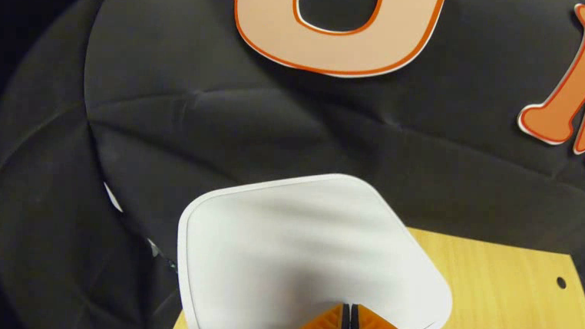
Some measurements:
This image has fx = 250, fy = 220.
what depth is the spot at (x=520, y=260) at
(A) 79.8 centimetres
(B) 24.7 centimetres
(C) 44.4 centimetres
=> C
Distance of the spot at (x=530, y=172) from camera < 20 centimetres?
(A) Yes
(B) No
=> B
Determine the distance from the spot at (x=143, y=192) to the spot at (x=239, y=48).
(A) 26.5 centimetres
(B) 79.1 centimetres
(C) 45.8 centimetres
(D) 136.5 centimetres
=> C
